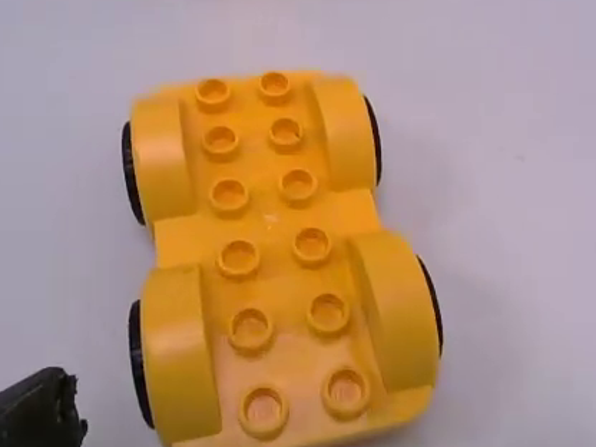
- Depth to point x=32, y=45, please.
- Point x=32, y=45 sits about 0.185 m away.
- Along the viewing direction, how far away is point x=552, y=446?
- Close to 0.125 m.
- How far does the camera sit from point x=142, y=404?
- The camera is 0.108 m from point x=142, y=404.
- How far is point x=572, y=281 from point x=552, y=446?
- About 0.043 m, straight-line.
- I'd like to know how much farther point x=7, y=83 is than point x=572, y=281 from where the camera is.
- Point x=7, y=83 sits 0.032 m further back.
- Depth ordering question: point x=204, y=205 in front of point x=218, y=60 relative to the camera? (yes/no)
- Yes
